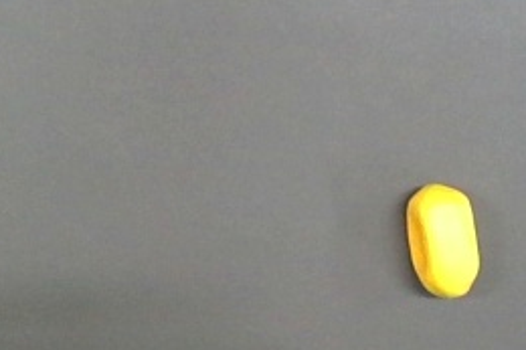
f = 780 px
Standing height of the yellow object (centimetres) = 4.4
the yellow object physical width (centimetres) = 4.6
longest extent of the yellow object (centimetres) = 7.8
